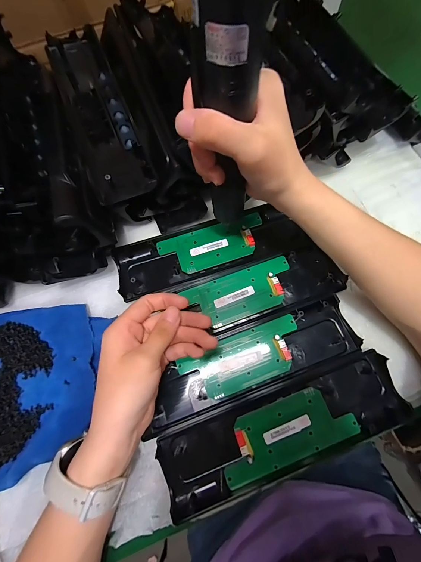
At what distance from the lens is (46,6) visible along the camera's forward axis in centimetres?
61.8

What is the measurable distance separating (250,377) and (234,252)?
14.6cm

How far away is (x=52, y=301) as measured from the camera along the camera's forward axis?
1.073ft

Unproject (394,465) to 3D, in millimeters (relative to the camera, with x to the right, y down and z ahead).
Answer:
(643, 639, 908)

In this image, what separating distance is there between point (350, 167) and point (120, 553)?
20.39 inches

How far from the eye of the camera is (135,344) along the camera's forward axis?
0.23 meters

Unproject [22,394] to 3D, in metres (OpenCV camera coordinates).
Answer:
(-0.203, 0.121, 0.293)

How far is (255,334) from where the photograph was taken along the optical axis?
291 mm

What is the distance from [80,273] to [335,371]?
0.31 metres

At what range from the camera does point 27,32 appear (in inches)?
25.32

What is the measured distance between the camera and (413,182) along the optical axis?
34.0 cm

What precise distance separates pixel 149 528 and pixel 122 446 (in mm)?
115

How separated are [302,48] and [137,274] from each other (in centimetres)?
36.1

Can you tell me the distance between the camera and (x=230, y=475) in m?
0.25

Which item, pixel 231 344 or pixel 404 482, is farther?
pixel 404 482

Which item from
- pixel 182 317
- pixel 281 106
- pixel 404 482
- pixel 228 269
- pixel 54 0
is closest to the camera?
pixel 281 106

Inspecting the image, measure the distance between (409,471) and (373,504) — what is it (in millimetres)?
794

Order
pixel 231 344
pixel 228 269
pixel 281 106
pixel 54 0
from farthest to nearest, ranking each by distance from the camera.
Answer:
pixel 54 0 → pixel 228 269 → pixel 231 344 → pixel 281 106

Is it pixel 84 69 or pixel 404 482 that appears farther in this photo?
pixel 404 482

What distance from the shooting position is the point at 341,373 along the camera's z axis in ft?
0.91

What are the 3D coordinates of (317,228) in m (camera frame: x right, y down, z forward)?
(0.093, -0.047, 0.218)

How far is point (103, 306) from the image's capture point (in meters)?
0.32

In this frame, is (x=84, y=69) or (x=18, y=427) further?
(x=84, y=69)
